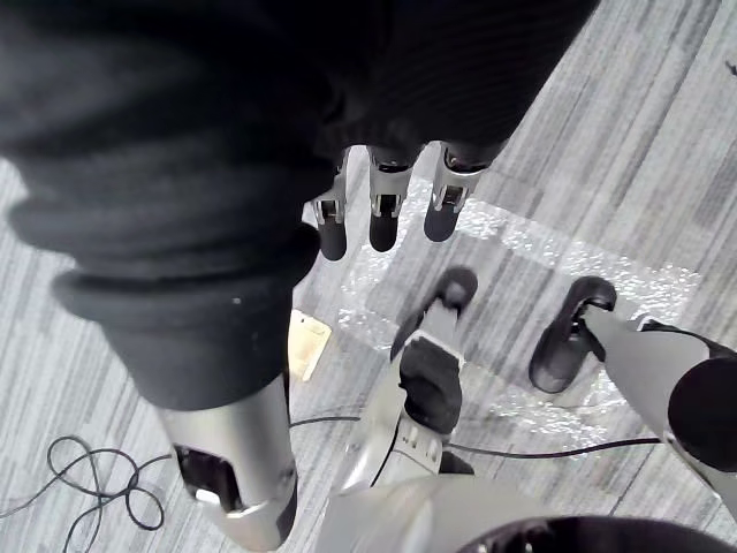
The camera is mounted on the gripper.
Question: Ranking the surface at (29, 368) and the surface at (318, 442) by distance from the camera, which comes out farther?
Answer: the surface at (29, 368)

Question: the surface at (646, 197) further from lens than the surface at (727, 480)
Answer: yes

Question: Out of the surface at (226, 181) and the surface at (267, 493), which is closer in?
Answer: the surface at (226, 181)

Question: Is it more than 9cm from the camera to the surface at (306, 263)?
Answer: no

